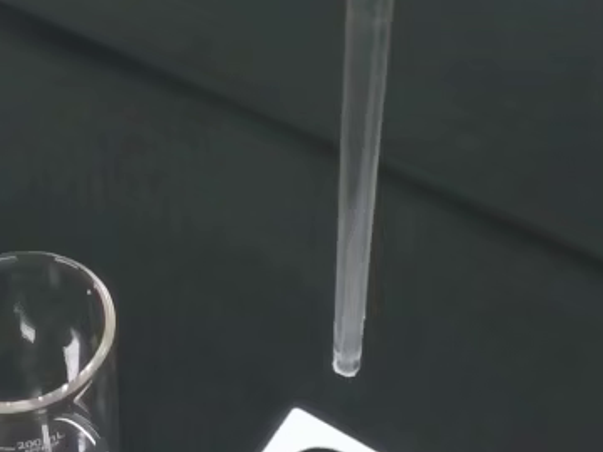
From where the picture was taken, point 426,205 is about 55.4 cm away.
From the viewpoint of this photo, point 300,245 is 52.7 cm away.
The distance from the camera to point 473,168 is 57.7 cm.
